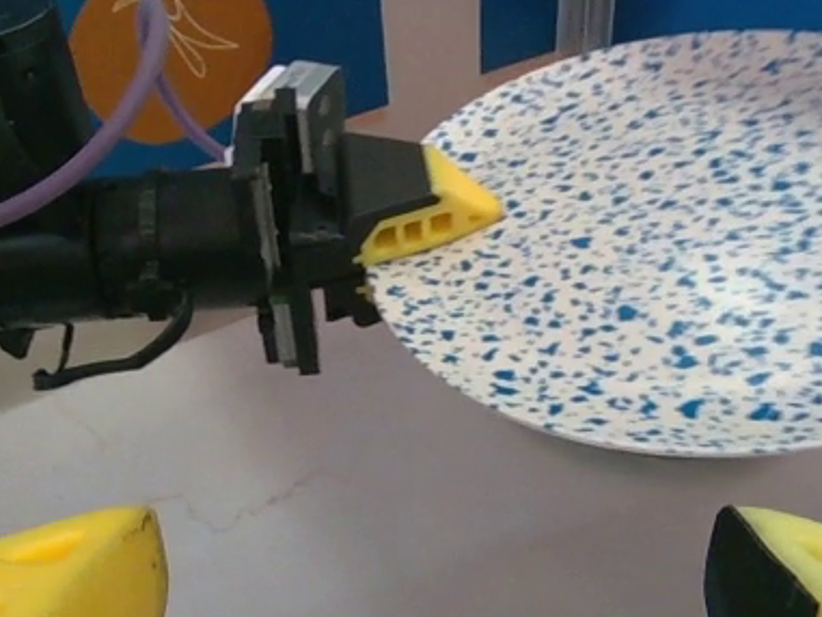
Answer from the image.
The speckled plate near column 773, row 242, left or right of the fingertips, and how much (cm)?
Right by 11.6 cm
Along the viewing direction, how far away is the speckled plate (cm)?
About 29.1 cm
